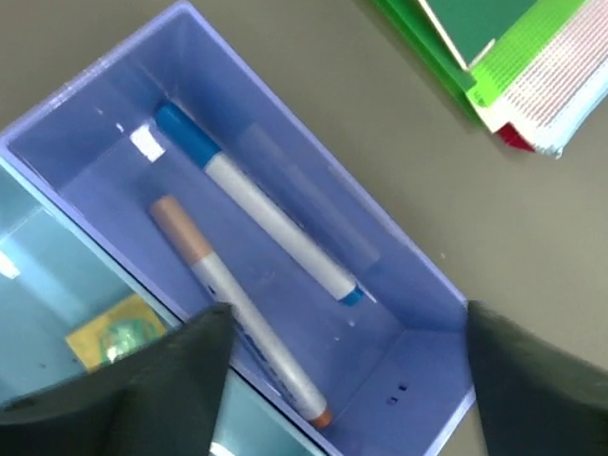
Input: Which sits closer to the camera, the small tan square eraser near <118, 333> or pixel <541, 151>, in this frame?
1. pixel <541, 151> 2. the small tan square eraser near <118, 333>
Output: 2
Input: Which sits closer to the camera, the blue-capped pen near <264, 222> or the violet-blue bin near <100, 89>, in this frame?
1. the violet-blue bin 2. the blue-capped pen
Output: 1
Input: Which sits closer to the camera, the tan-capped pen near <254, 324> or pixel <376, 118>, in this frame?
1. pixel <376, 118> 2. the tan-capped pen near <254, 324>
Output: 2
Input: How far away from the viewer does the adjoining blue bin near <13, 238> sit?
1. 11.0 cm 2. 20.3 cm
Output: 2
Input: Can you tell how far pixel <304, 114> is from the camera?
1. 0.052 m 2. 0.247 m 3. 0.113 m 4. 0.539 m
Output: 2
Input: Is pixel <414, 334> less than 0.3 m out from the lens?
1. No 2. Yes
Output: 2
